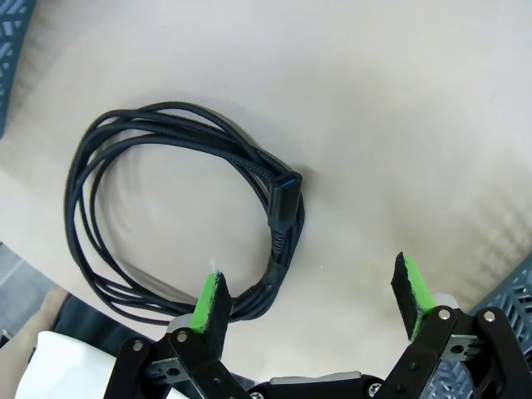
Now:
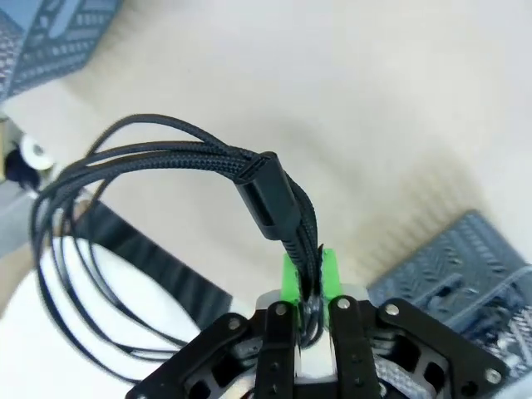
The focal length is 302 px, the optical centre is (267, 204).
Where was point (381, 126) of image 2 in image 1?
[436, 151]
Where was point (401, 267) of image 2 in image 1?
hidden
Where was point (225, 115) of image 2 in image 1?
[187, 175]
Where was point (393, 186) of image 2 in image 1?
[455, 233]
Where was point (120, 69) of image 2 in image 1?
[37, 131]
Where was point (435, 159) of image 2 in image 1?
[509, 184]
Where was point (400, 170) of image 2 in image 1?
[464, 210]
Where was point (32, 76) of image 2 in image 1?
out of view
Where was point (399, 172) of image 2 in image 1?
[463, 213]
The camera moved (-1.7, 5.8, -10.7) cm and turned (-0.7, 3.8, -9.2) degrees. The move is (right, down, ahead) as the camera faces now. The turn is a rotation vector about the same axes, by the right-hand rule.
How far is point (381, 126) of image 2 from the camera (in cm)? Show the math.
In image 1: (436, 151)
Lens distortion: too large to triangulate
Depth by eye ~ 27.3 cm
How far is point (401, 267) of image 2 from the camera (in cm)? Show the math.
In image 1: hidden, so can't triangulate
Depth by eye ~ 33.9 cm
